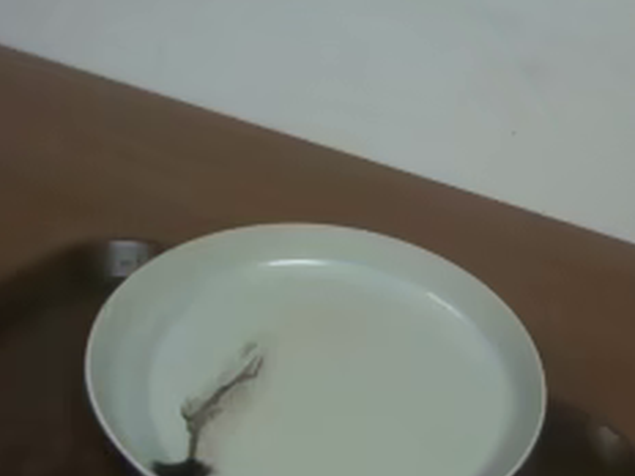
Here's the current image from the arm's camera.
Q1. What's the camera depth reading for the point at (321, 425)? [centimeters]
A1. 37

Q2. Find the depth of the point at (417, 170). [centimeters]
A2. 65

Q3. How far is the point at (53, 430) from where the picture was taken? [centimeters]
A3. 36

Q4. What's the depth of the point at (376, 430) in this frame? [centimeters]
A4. 37

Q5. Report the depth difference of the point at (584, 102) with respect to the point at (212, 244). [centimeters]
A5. 16

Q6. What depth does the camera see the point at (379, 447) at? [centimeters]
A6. 36

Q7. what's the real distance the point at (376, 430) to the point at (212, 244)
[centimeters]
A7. 12

